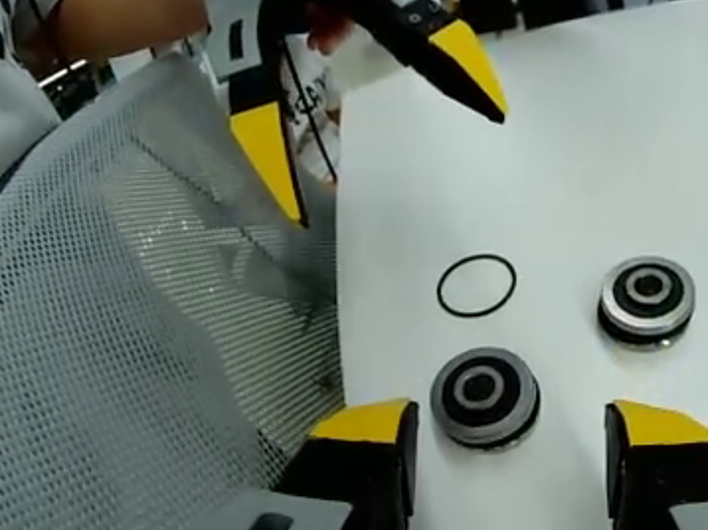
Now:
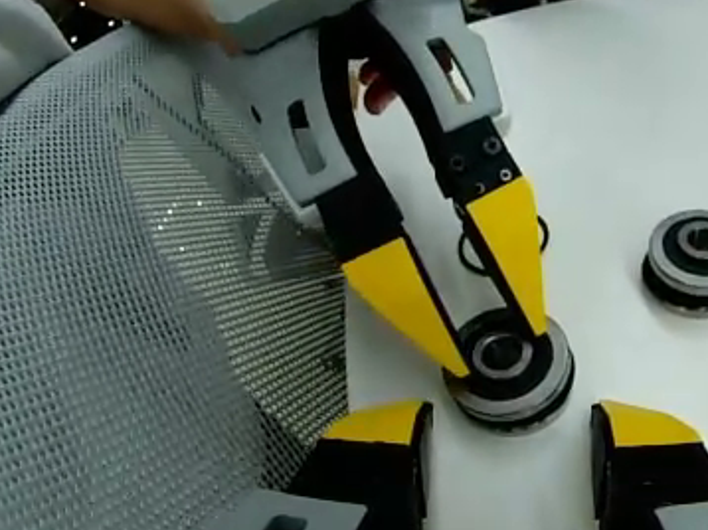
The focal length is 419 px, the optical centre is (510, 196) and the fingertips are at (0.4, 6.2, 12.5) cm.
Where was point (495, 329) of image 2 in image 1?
[473, 365]
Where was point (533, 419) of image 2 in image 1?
[508, 439]
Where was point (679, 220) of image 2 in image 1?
[628, 267]
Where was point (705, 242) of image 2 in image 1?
[650, 287]
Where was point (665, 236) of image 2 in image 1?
[615, 283]
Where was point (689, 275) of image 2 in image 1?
[636, 318]
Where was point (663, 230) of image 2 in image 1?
[614, 277]
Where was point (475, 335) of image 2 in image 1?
[456, 371]
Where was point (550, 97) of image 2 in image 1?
[520, 131]
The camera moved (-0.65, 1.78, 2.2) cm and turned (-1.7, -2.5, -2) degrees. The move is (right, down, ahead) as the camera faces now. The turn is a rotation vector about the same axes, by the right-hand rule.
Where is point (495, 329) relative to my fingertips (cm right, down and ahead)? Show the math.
Match in image 1: (473, 365)
Lens distortion: too large to triangulate
Depth ~ 13.4 cm
Right of the camera = (x - centre x) * depth / focal length = (495 - 510) * 13.4 / 419 = -0.5 cm
Down from the camera = (y - centre y) * depth / focal length = (329 - 196) * 13.4 / 419 = 4.3 cm
Offset = (right, down, depth) - fingertips = (-0.5, 4.3, 13.4) - (0.4, 6.2, 12.5) = (-0.9, -1.9, 0.9) cm
Would closing now pinch that exact spot? maybe
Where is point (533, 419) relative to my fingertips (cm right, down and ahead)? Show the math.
Match in image 1: (508, 439)
Lens distortion: too large to triangulate
Depth ~ 11.6 cm
Right of the camera ~ 0.7 cm
Down from the camera ~ 6.9 cm
Offset = (right, down, depth) - fingertips = (0.7, 6.9, 11.6) - (0.4, 6.2, 12.5) = (0.3, 0.7, -0.9) cm
Would closing now pinch that exact spot? yes
